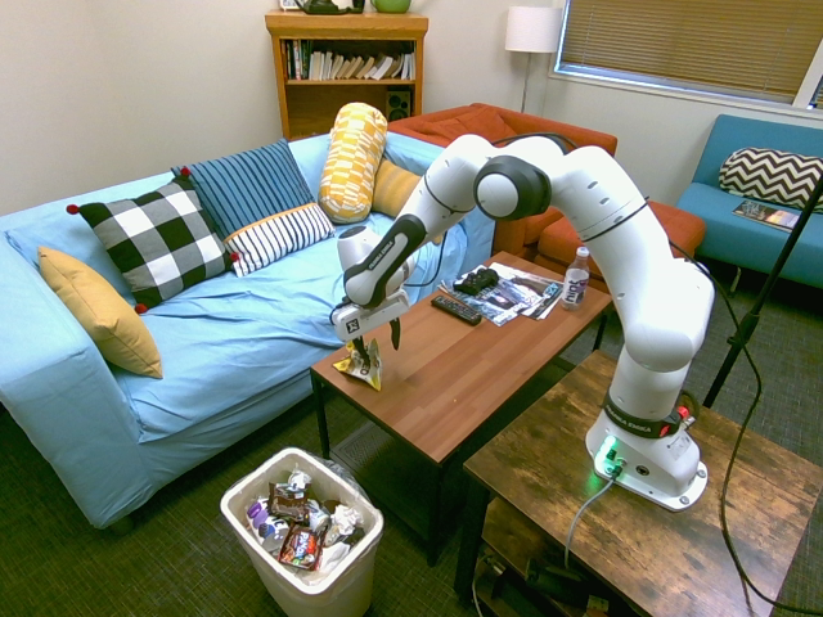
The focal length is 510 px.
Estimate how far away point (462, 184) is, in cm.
87.9
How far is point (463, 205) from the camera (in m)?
0.91
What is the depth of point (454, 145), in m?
0.88
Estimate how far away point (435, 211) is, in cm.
92.8
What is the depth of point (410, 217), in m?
0.94
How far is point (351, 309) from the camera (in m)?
1.20
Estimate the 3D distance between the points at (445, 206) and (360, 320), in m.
0.41
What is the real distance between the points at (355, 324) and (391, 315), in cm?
9.9
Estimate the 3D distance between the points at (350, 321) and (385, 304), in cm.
9.8
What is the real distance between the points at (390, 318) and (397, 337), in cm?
7.0
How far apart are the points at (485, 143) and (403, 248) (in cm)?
23.9
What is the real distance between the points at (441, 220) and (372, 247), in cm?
23.0
